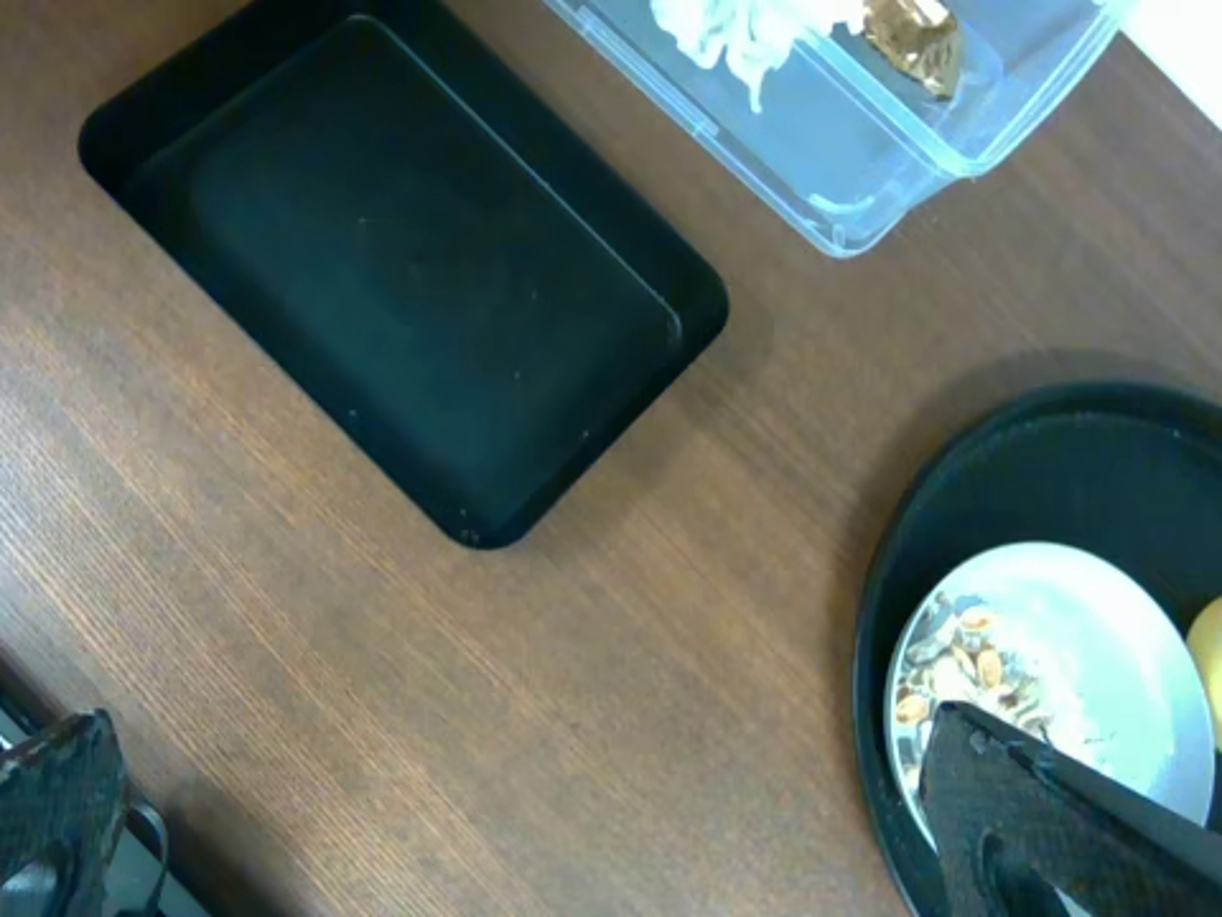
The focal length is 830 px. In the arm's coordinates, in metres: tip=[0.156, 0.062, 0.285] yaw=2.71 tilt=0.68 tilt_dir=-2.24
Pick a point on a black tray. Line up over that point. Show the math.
Black tray: pixel (380, 202)
Spot straight below the gripper: (405, 661)
Gap right in the image ≈ -0.021 m
Gap up in the image ≈ 0.228 m
Image right, in the arm's axes = (cos(yaw), sin(yaw)) = (cos(2.71), sin(2.71)) = (-0.908, 0.418)
Image up, in the arm's axes = (-sin(yaw), cos(yaw)) = (-0.418, -0.908)
Move = gap right × image right + gap up × image up = -0.021 × (-0.908, 0.418) + 0.228 × (-0.418, -0.908) = (-0.076, -0.216) m
New position = tip + move = (0.156, 0.062) + (-0.076, -0.216) = (0.080, -0.154) m
Distance to move = √((-0.076)² + (-0.216)²) = 0.229 m
Lined up already (within 0.02 m)? 0.229 ≥ 0.02, so no
